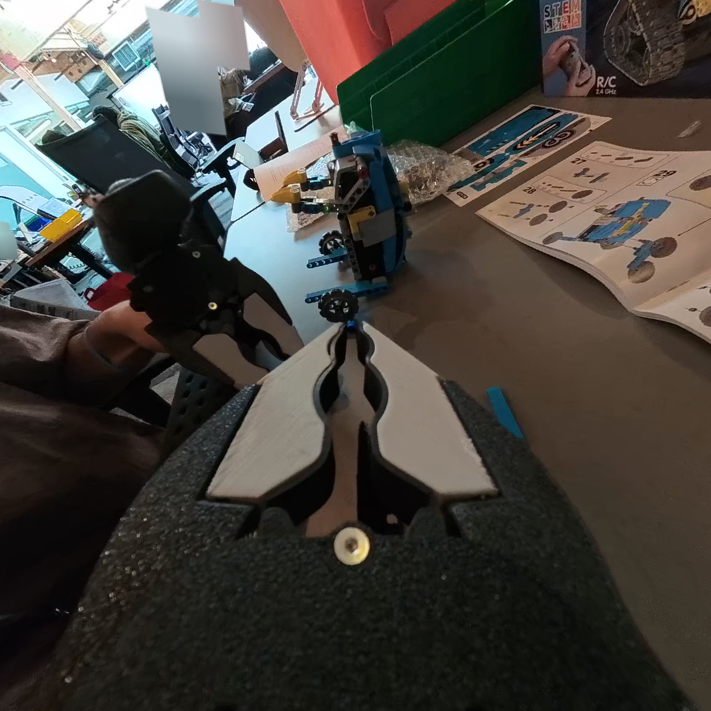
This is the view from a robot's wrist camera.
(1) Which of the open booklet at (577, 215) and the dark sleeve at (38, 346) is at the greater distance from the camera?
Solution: The dark sleeve, I'd say.
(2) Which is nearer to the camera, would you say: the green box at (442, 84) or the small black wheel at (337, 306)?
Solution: I'd say the small black wheel.
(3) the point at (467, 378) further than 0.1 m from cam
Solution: yes
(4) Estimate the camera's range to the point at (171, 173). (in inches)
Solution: Approximately 49 in.
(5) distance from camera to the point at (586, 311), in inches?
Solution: The depth is 8 in.
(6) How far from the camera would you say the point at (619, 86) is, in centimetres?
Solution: Close to 31 cm.
